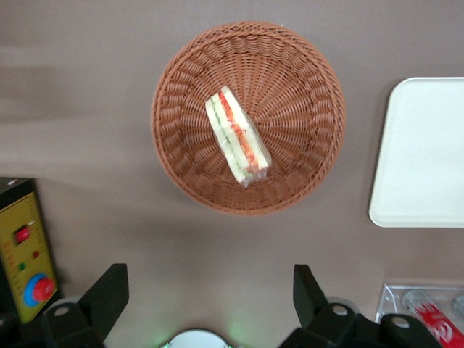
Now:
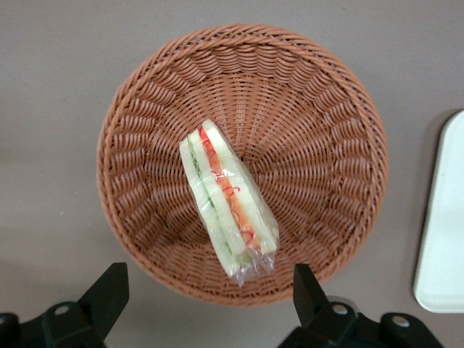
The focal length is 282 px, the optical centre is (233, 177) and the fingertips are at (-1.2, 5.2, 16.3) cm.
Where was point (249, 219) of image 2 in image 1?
[251, 148]
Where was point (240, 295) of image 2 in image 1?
[245, 208]
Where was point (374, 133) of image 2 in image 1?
[336, 95]
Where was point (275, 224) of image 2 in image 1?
[268, 154]
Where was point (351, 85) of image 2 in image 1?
[321, 63]
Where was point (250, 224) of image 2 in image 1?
[252, 150]
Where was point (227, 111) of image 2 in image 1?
[237, 80]
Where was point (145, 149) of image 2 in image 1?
[180, 107]
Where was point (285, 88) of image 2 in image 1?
[278, 63]
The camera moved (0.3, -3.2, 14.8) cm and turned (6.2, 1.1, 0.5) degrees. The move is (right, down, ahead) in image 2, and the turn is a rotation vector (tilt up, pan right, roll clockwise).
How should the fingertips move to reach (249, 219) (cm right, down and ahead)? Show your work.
In image 1: (251, 148)
Lens distortion: small
Without the rotation = (251, 148) rotated by (-6.2, -1.1, -0.5) degrees = (245, 179)
Disparity in y = 179 - 219 = -40 px
Pixels from centre = 179 - 177 = 2 px
Depth = (focal length * move down - pixels from centre * move ahead) / disparity = (282 * (-3.2) - 2 * 14.8) / (-40) = (-902.4 - 29.6) / (-40) = -932 / (-40) = 23.3 cm
Right of the camera = (x - centre x) * depth / focal length = (249 - 233) * 23.3 / 282 = 1.3 cm
Down from the camera = (y - centre y) * depth / focal length = (219 - 177) * 23.3 / 282 = 3.5 cm
From the fingertips = (right, down, depth) - fingertips = (1.3, 3.5, 23.3) - (-1.2, 5.2, 16.3) = (2.5, -1.7, 7.0) cm
Between the fingers? no
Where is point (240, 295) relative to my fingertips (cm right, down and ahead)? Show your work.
In image 1: (245, 208)
Lens distortion: small
Without the rotation = (245, 208) rotated by (-6.2, -1.1, -0.5) degrees = (240, 239)
Disparity in y = 239 - 295 = -56 px
Pixels from centre = 239 - 177 = 62 px
Depth = (focal length * move down - pixels from centre * move ahead) / disparity = (282 * (-3.2) - 62 * 14.8) / (-56) = (-902.4 - 917.6) / (-56) = -1820 / (-56) = 32.5 cm
Right of the camera = (x - centre x) * depth / focal length = (240 - 233) * 32.5 / 282 = 0.8 cm
Down from the camera = (y - centre y) * depth / focal length = (295 - 177) * 32.5 / 282 = 13.6 cm
From the fingertips = (right, down, depth) - fingertips = (0.8, 13.6, 32.5) - (-1.2, 5.2, 16.3) = (2.0, 8.4, 16.2) cm
Between the fingers? no
